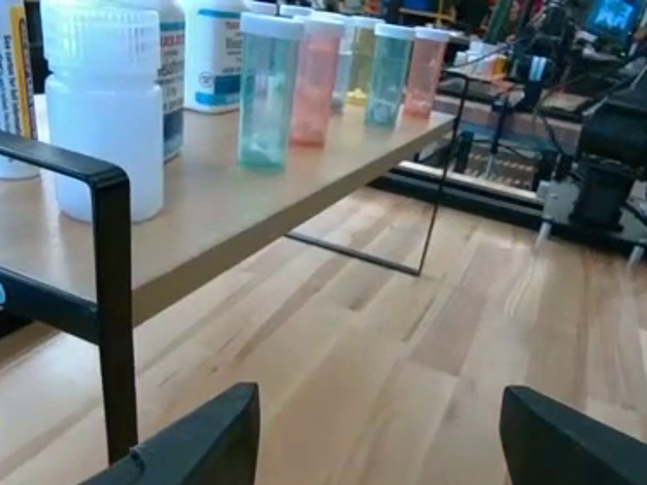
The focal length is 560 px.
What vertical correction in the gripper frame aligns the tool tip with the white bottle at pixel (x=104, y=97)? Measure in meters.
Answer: 0.060 m up
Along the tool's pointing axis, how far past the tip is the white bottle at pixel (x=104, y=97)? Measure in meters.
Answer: Around 0.072 m
